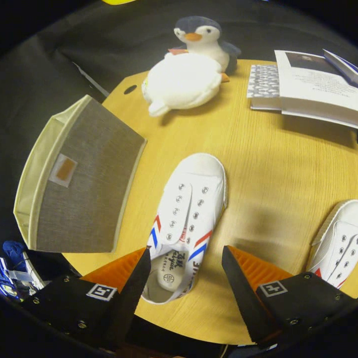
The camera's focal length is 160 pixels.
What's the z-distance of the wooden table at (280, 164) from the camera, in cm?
20.8 cm
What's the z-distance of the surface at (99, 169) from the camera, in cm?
23.8 cm
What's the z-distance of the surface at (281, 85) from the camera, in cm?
15.5 cm
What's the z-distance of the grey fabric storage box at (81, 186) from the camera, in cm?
21.0 cm
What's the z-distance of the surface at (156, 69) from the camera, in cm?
25.4 cm
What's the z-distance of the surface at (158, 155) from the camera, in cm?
30.9 cm
